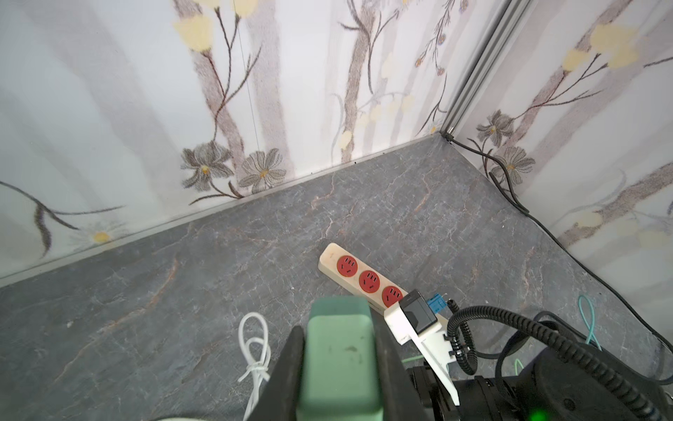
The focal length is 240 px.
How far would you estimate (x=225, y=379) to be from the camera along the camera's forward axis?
0.317m

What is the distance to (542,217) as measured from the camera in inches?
24.58

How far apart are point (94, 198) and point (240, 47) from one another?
30.3 cm

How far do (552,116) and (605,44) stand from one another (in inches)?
5.30

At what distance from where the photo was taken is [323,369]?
0.079 m

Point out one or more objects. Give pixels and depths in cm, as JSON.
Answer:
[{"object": "pale green plastic charger block", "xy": [337, 368], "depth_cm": 7.9}]

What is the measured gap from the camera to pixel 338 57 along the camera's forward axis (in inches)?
16.54

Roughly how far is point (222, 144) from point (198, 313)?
0.259 meters

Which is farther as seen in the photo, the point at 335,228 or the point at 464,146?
the point at 464,146

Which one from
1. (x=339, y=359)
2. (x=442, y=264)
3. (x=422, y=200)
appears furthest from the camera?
(x=422, y=200)

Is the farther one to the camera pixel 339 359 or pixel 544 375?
pixel 544 375

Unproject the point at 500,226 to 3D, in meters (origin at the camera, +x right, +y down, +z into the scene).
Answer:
(0.379, 0.042, 0.563)

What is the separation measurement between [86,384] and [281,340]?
235mm

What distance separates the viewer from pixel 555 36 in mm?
494

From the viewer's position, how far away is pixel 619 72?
44.0 centimetres

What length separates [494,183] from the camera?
64.5 cm

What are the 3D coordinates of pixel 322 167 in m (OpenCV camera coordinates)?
(-0.049, -0.095, 0.590)

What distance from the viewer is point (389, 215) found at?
0.522 meters
